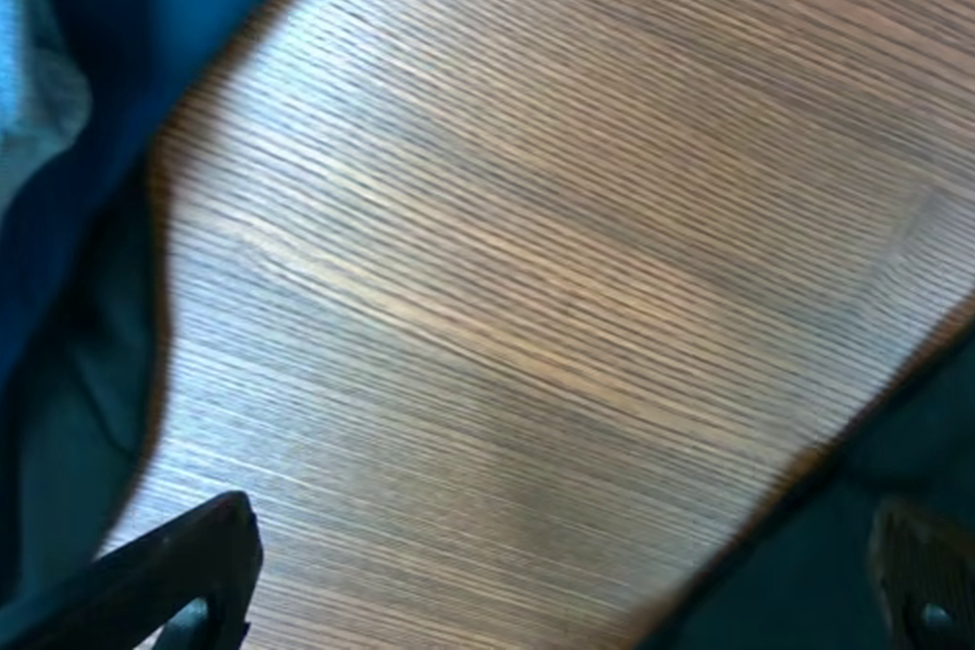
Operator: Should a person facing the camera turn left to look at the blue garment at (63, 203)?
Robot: No.
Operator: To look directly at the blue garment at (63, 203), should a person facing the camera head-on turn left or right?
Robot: Right.
